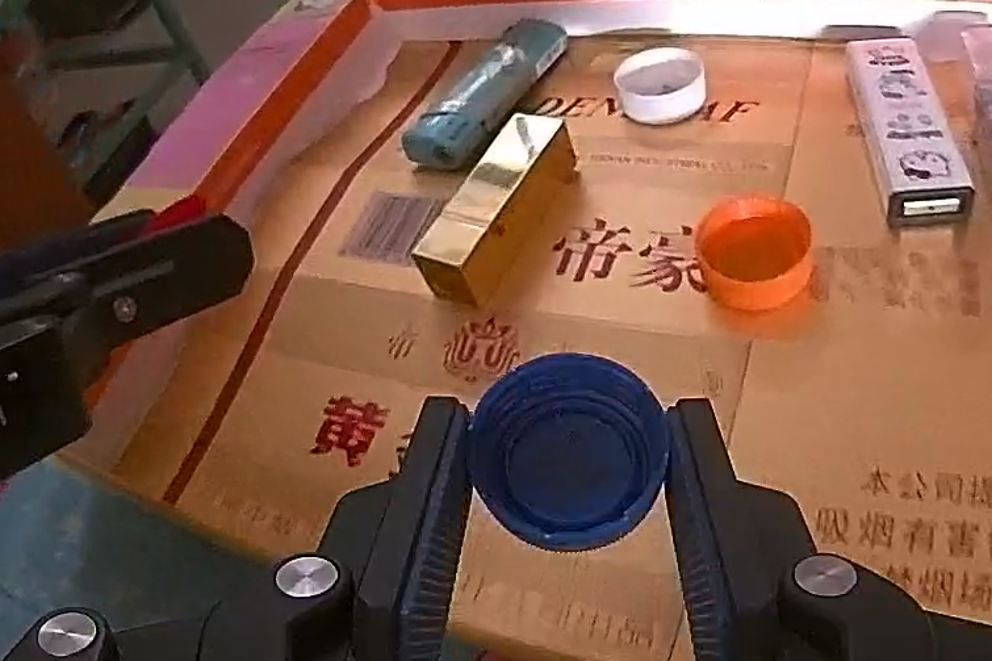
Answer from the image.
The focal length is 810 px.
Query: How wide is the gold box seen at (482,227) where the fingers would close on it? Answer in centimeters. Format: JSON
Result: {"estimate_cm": 2.4}
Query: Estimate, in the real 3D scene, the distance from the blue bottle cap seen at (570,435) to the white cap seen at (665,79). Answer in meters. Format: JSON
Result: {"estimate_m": 0.174}
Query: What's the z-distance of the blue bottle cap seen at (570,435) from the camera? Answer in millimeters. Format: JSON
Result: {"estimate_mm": 121}
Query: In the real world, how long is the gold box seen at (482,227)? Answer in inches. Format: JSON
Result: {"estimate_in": 2.5}
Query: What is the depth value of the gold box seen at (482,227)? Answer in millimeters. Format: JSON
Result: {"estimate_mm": 220}
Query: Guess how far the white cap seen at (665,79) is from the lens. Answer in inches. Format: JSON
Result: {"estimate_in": 10.7}
